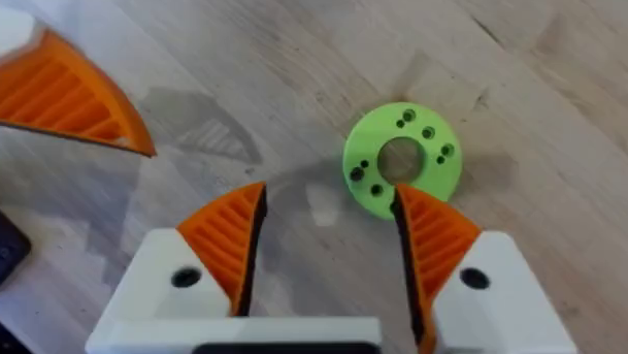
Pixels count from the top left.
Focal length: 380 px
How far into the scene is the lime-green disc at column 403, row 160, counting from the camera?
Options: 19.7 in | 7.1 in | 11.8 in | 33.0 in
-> 11.8 in
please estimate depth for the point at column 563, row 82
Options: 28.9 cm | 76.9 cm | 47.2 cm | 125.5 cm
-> 28.9 cm
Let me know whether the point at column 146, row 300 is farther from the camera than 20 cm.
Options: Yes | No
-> No
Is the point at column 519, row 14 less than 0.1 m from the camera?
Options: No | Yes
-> No
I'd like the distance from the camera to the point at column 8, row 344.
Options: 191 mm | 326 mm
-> 326 mm
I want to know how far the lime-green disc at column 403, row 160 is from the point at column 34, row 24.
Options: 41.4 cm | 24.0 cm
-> 24.0 cm
